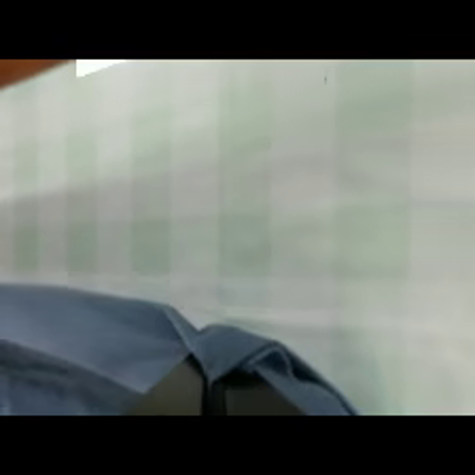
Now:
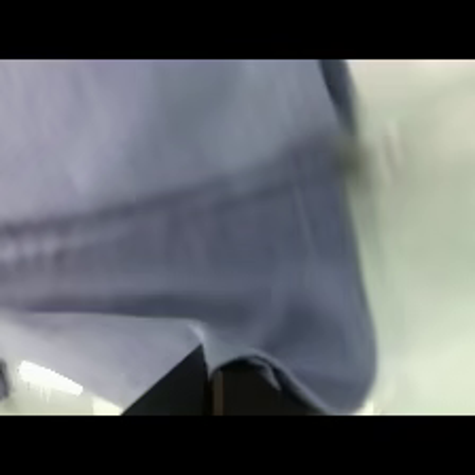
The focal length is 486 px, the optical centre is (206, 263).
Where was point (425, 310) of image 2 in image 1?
out of view
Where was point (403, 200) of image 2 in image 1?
out of view
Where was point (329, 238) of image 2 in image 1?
out of view
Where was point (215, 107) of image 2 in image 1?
out of view
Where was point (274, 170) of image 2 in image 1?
out of view
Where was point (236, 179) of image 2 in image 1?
out of view
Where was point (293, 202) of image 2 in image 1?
out of view
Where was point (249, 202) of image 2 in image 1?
out of view
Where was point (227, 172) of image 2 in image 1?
out of view
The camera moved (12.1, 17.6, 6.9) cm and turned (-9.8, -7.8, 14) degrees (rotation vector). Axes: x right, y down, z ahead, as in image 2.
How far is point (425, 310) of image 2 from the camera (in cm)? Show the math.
In image 1: out of view, so can't triangulate
Depth by eye ~ 18.3 cm
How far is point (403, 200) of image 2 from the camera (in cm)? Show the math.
In image 1: out of view, so can't triangulate
Depth by eye ~ 17.5 cm
